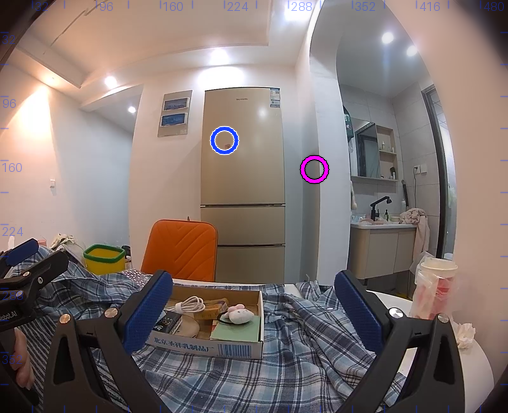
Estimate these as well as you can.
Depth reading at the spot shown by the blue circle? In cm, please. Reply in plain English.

In this image, the depth of the spot shown by the blue circle is roughly 117 cm.

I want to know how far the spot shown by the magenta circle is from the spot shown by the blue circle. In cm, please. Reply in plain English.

The spot shown by the blue circle lies at a distance from the spot shown by the magenta circle of about 68 cm.

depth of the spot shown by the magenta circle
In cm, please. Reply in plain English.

Seen from the camera, the spot shown by the magenta circle lies at a depth of 136 cm.

